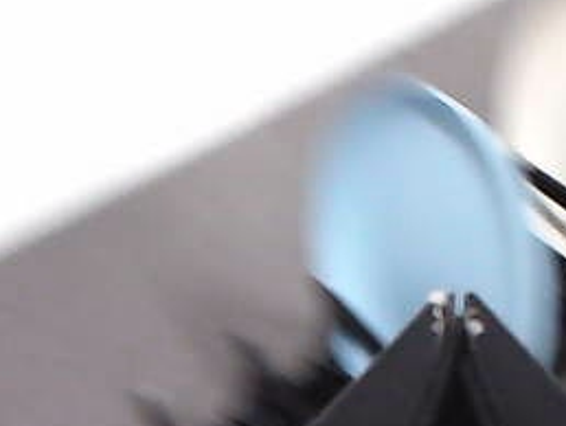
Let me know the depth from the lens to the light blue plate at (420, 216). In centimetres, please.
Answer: 53.8 cm
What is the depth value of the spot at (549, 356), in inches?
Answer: 22.3 in
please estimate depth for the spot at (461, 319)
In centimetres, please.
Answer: 12.2 cm
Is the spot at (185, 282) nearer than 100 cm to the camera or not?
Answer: Yep
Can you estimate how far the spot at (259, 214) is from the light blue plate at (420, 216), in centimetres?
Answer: 23.6 cm
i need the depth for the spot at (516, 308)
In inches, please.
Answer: 17.6 in
